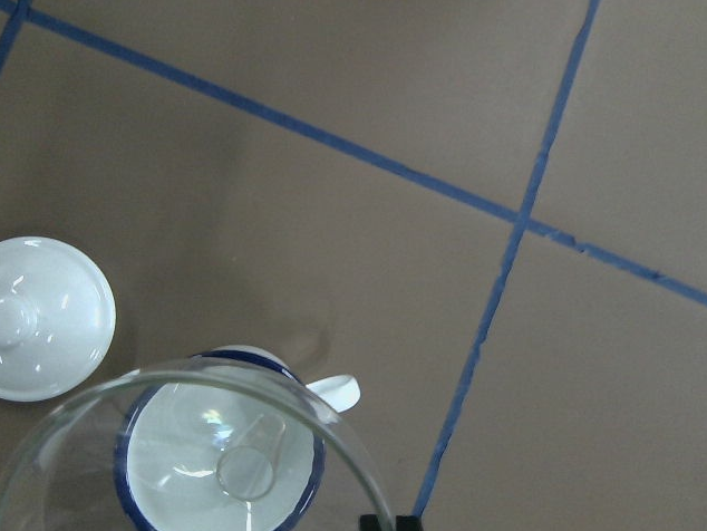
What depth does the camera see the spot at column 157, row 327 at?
The camera is 381 mm from the spot at column 157, row 327.
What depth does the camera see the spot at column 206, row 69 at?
The camera is 389 mm from the spot at column 206, row 69.
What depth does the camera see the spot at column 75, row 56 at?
The camera is 377 mm from the spot at column 75, row 56.
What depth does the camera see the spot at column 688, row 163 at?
The camera is 472 mm from the spot at column 688, row 163.
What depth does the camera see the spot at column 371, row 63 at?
The camera is 415 mm from the spot at column 371, row 63.
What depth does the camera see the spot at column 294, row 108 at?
The camera is 401 mm from the spot at column 294, row 108.
